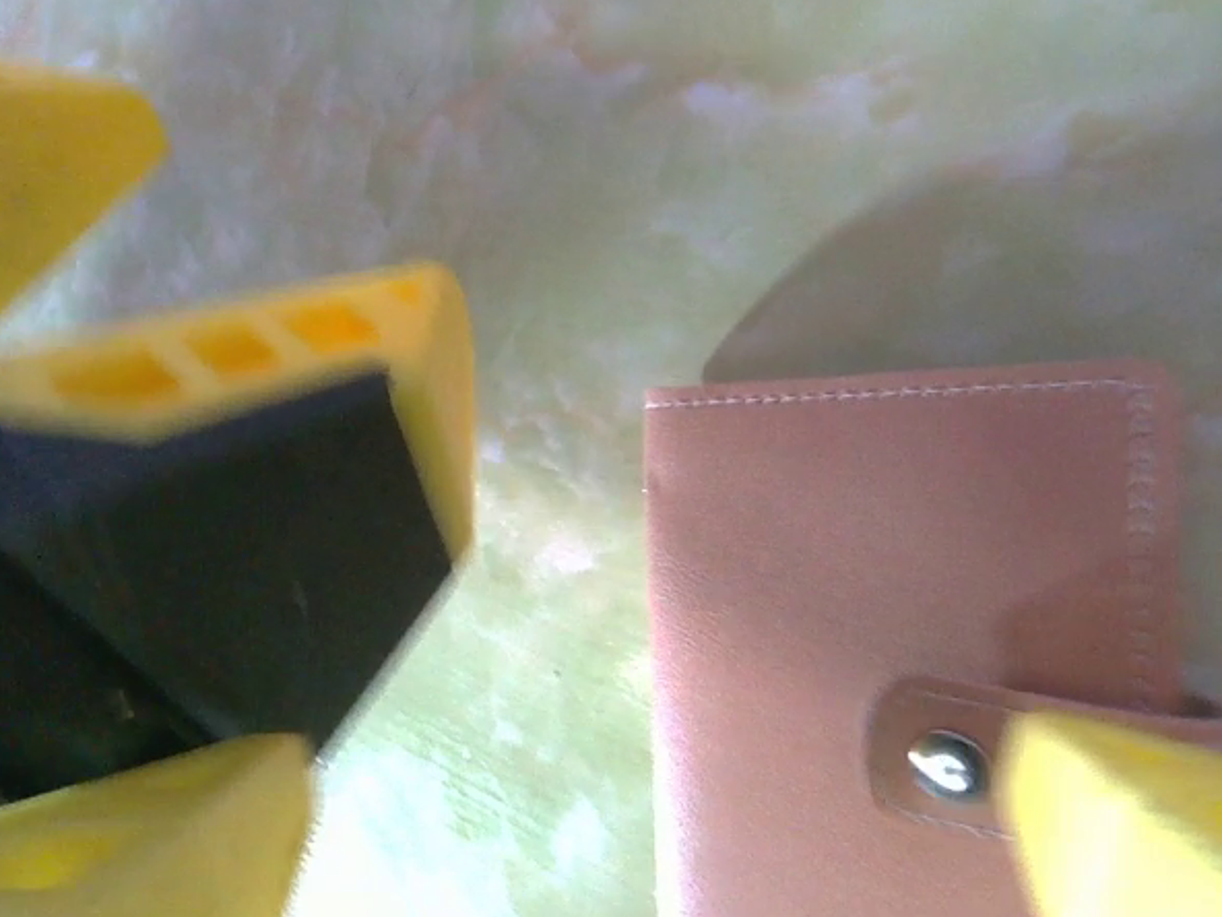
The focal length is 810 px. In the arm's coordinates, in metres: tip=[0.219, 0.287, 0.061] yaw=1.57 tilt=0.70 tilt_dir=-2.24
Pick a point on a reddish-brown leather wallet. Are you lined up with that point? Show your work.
Reddish-brown leather wallet: pixel (896, 558)
Going straight down, the gripper lands at: (808, 664)
Gap right in the image: about 0.015 m
Gap up in the image: about 0.017 m
Image right, in the arm's axes = (cos(yaw), sin(yaw)) = (cos(1.57), sin(1.57)) = (0.001, 1.000)
Image up, in the arm's axes = (-sin(yaw), cos(yaw)) = (-1.000, 0.001)
Move = gap right * image right + gap up * image up = 0.015 * (0.001, 1.000) + 0.017 * (-1.000, 0.001) = (-0.017, 0.015) m
Target = tip + move = (0.219, 0.287) + (-0.017, 0.015) = (0.202, 0.302) m
Length of the move = sqrt((-0.017)^2 + 0.015^2) = 0.023 m
Lined up (within 0.02 m)? 0.023 >= 0.02, so no
